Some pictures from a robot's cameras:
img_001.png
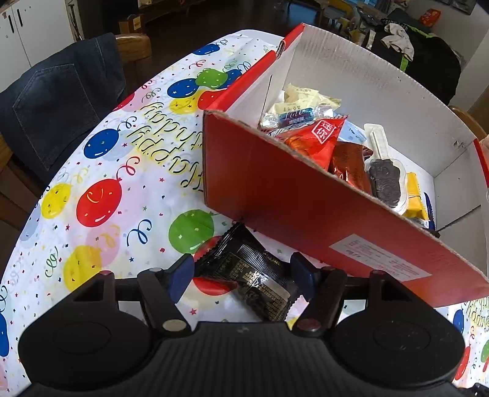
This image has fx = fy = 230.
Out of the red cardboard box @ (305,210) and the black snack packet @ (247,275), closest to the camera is the red cardboard box.
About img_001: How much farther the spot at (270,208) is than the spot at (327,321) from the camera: 9 cm.
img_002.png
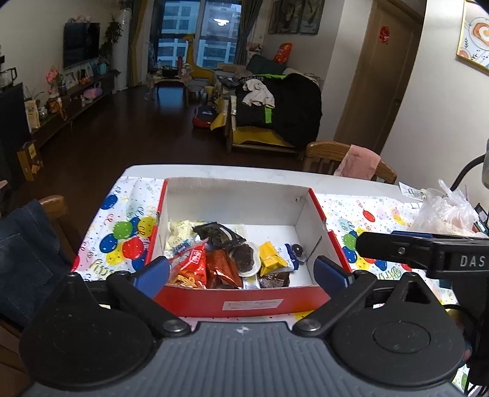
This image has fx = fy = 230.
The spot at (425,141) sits 88 cm from the camera.
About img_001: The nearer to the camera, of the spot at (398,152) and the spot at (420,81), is the spot at (398,152).
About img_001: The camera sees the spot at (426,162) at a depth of 26 cm.
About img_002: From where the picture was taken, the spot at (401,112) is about 104 cm away.
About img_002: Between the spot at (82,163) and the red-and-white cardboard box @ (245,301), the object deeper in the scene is the spot at (82,163).
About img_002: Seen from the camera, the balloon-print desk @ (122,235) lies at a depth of 40 cm.
